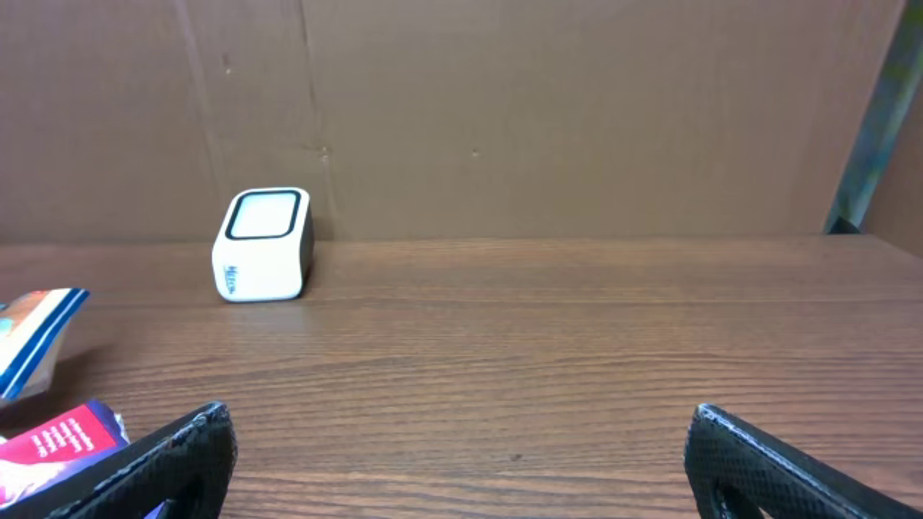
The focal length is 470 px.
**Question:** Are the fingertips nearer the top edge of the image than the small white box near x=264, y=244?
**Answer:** no

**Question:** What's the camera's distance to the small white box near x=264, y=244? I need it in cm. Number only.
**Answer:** 48.4

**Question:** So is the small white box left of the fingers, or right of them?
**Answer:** left

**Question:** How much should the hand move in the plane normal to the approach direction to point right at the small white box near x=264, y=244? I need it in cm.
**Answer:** left 20.3, then down 11.7

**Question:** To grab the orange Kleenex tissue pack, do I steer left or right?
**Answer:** left

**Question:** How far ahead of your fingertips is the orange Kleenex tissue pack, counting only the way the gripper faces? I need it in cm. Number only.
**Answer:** 20.9

